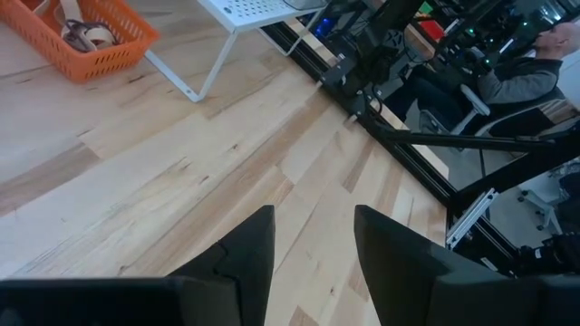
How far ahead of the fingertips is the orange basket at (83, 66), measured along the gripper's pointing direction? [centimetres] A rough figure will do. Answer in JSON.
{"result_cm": 23}
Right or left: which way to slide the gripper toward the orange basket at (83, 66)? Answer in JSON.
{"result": "left"}
